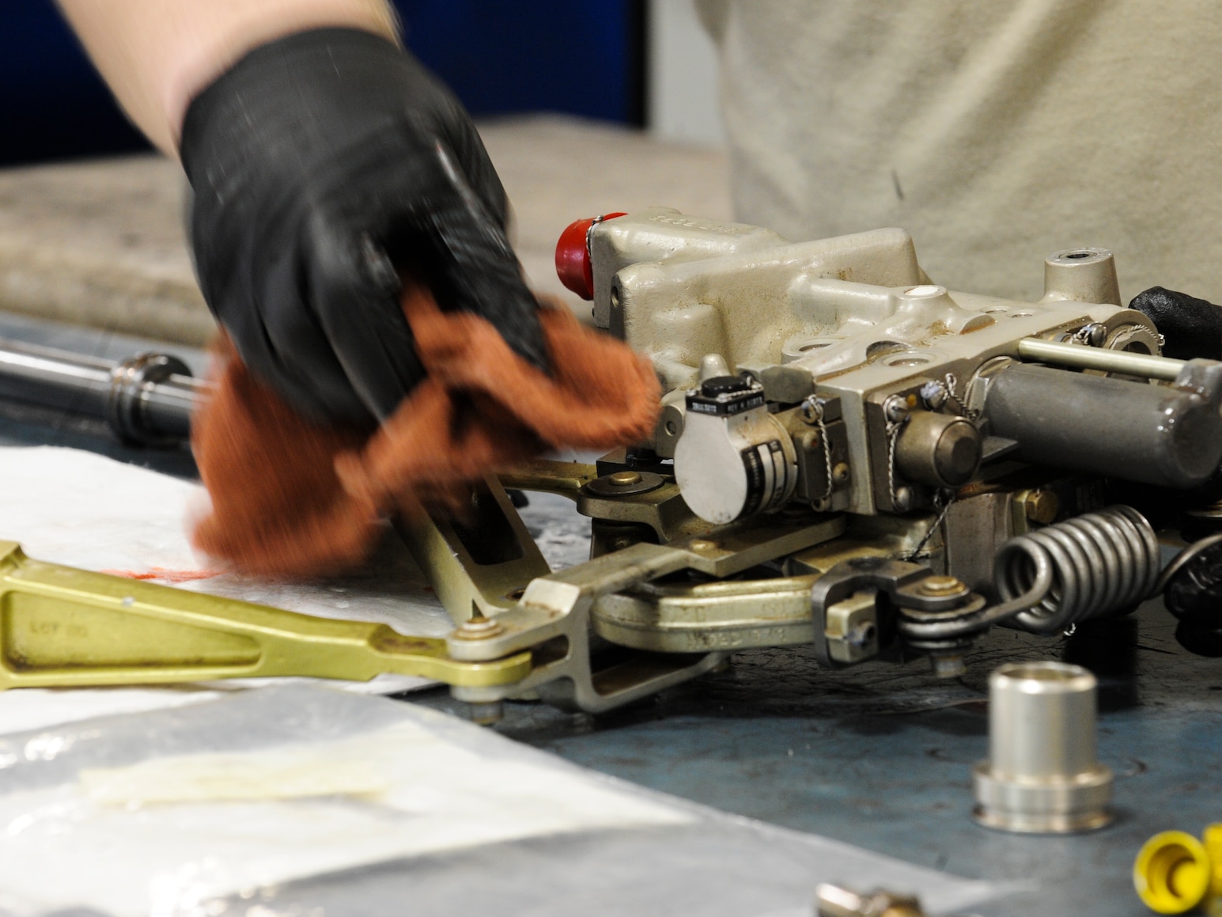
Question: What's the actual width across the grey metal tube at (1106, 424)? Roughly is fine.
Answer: 3 centimetres.

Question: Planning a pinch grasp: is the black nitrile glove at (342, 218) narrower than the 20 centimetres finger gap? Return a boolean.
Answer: True

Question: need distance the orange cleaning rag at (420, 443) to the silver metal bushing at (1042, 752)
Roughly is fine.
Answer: 23 centimetres.

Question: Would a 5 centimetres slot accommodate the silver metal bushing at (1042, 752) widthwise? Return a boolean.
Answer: True

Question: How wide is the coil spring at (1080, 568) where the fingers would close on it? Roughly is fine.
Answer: 3 centimetres.

